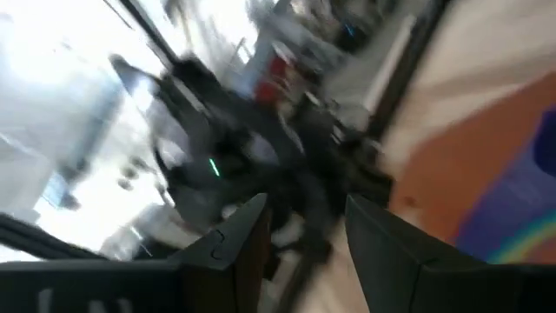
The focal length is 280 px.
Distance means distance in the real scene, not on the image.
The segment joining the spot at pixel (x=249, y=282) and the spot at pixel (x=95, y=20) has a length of 2.83 m.
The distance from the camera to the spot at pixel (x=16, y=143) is 2.17 m.
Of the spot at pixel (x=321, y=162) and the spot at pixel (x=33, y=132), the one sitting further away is the spot at pixel (x=33, y=132).
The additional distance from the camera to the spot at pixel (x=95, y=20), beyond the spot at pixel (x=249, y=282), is 2.14 m.
